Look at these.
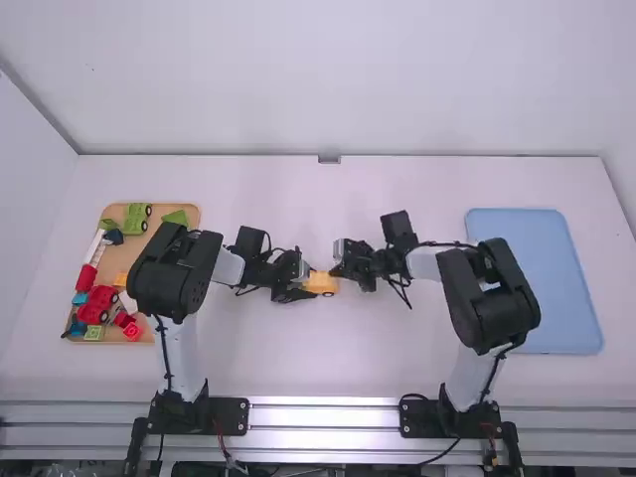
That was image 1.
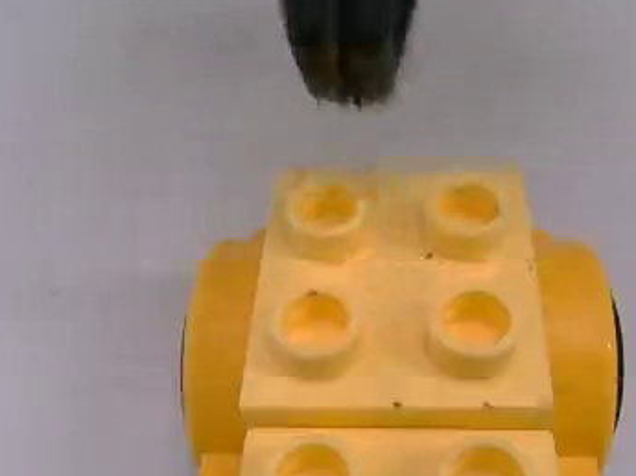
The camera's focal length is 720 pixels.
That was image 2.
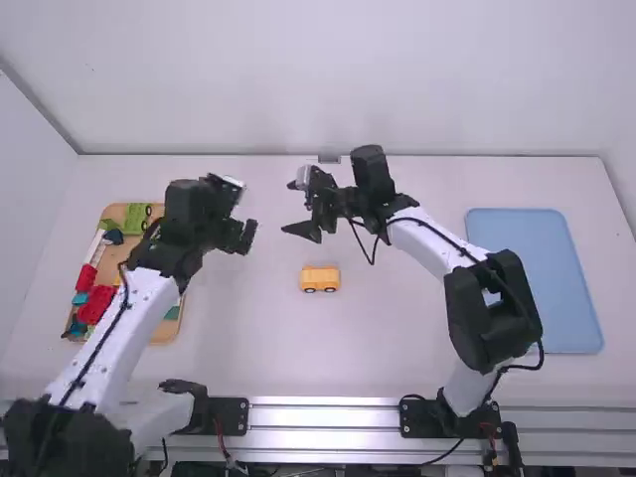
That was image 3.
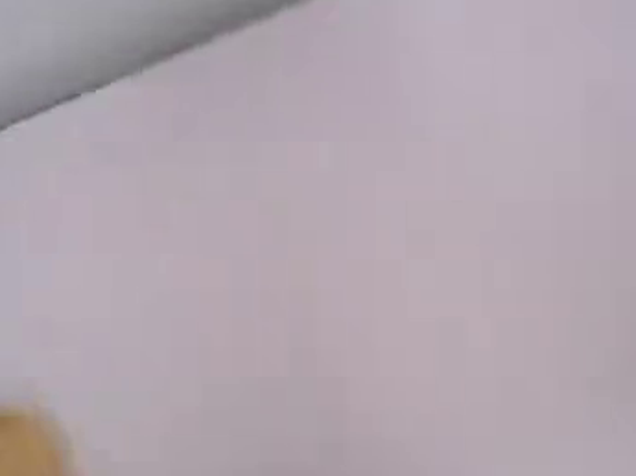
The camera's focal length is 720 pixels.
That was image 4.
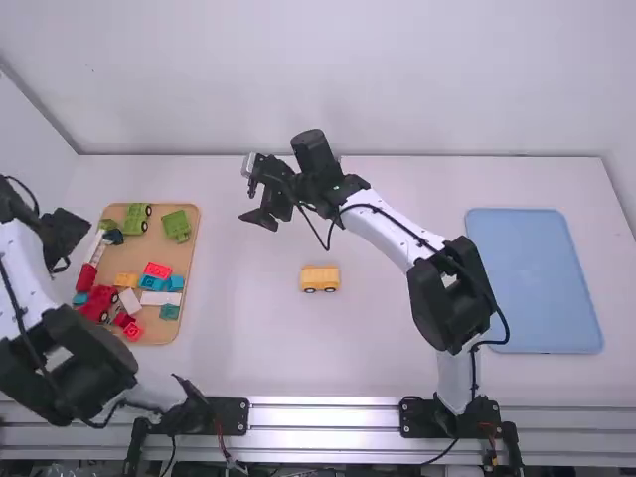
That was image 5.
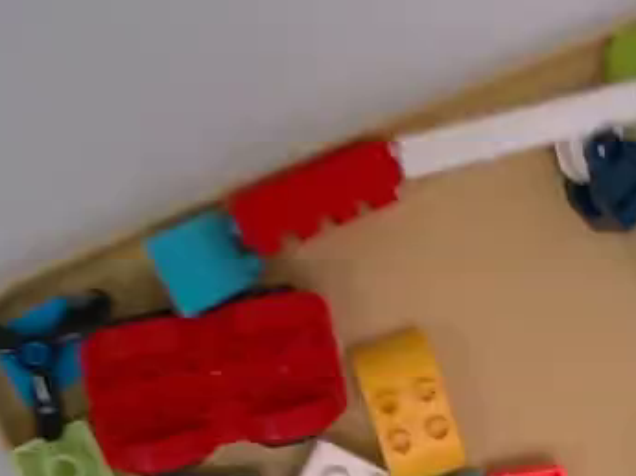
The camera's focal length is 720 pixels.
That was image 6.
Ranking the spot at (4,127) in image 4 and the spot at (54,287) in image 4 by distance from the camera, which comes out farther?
the spot at (4,127) in image 4
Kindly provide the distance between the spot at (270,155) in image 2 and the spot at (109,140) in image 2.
37 millimetres
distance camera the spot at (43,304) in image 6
288 millimetres
